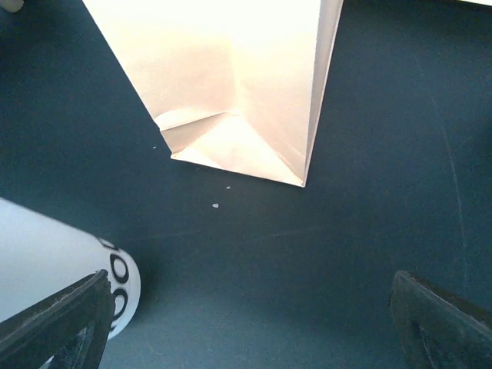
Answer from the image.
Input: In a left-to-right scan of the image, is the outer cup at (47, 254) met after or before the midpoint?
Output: before
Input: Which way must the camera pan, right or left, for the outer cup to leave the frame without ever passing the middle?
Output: right
